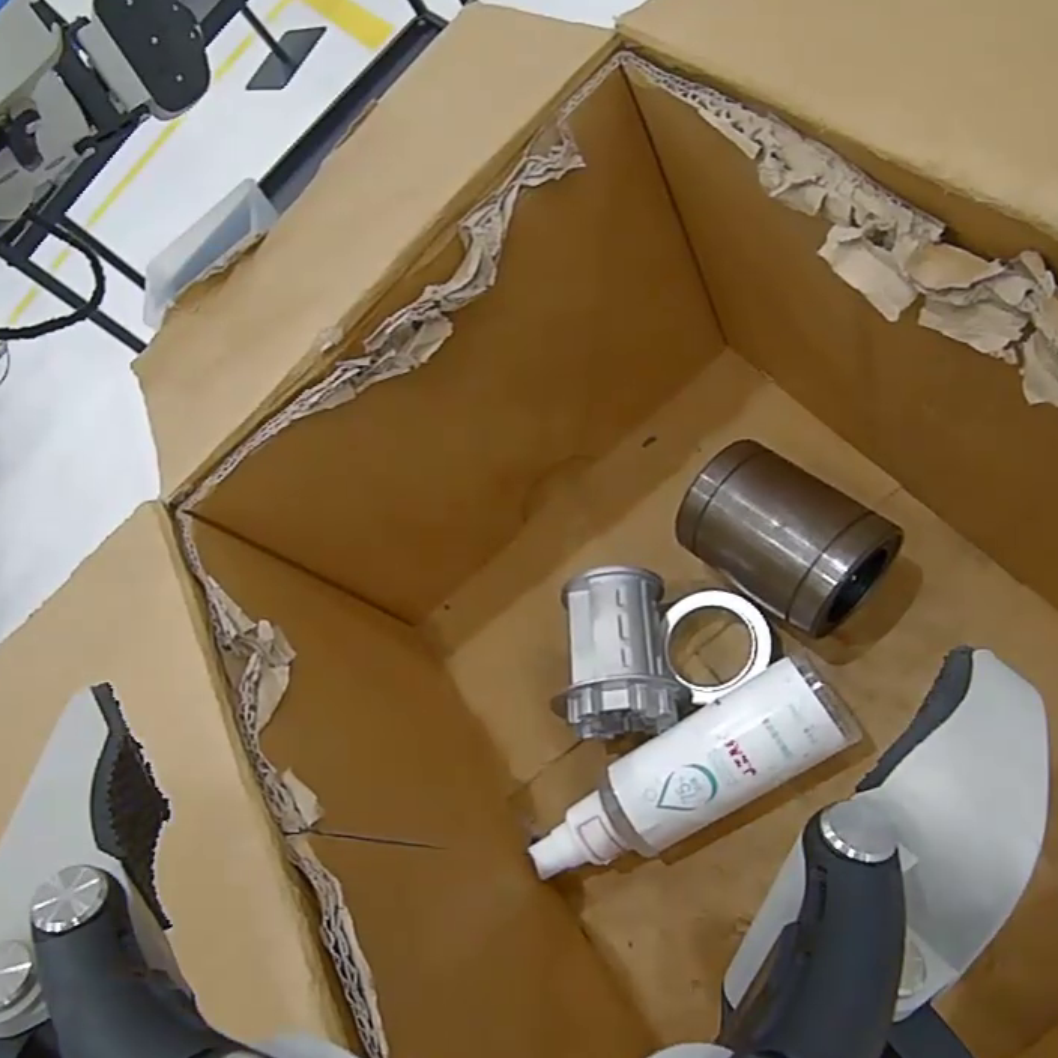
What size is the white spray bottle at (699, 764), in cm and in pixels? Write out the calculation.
Actual size ~ 13.9 cm
Edge pixels: (532, 861), (828, 691)
Apparent size = sqrt((828 - 532)**2 + (861 - 691)**2) = 341 px
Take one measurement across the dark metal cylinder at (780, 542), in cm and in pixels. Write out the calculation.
Actual size ~ 5.3 cm
Edge pixels: (748, 597), (818, 478)
Apparent size = sqrt((818 - 748)**2 + (597 - 478)**2) = 138 px
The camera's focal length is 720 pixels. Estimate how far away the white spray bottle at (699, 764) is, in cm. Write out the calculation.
Depth = focal length * actual size / apparent size = 720 * 13.9 / 341 = 29.3 cm
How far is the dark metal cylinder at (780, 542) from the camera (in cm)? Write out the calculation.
Depth = focal length * actual size / apparent size = 720 * 5.3 / 138 = 27.7 cm
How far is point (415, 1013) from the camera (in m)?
0.193
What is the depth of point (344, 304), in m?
0.263
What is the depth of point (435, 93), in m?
0.282
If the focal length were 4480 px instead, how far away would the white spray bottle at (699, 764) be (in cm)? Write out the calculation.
Depth = focal length * actual size / apparent size = 4480 * 13.9 / 341 = 182.6 cm
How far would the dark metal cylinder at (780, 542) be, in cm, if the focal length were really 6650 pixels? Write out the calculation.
Depth = focal length * actual size / apparent size = 6650 * 5.3 / 138 = 255.4 cm
